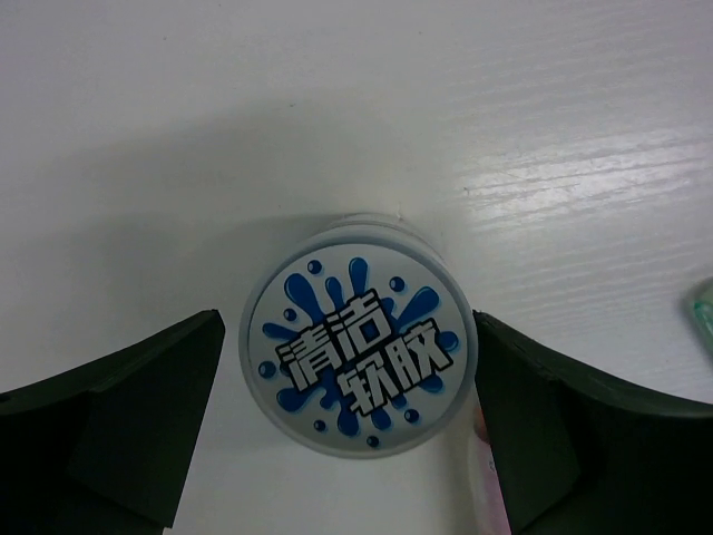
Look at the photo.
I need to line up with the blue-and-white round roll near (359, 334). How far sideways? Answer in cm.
right by 0.6 cm
